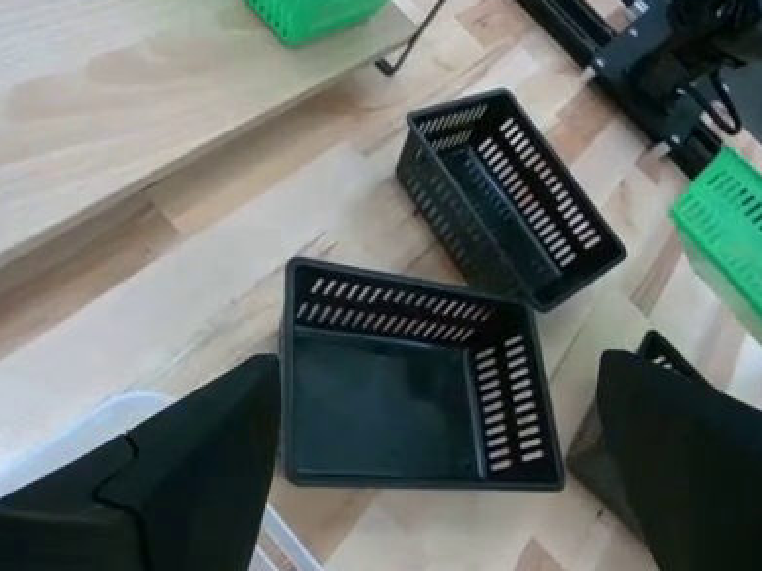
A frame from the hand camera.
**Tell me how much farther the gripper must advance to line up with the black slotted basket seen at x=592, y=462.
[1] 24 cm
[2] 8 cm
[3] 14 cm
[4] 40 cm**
[1]

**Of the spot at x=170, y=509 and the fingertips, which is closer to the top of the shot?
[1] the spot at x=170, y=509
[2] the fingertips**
[2]

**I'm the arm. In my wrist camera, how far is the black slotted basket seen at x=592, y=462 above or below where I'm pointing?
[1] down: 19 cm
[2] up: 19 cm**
[1]

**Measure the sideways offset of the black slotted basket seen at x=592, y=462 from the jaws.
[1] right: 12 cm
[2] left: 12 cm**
[1]

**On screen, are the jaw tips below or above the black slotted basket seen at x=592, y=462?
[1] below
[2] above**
[2]

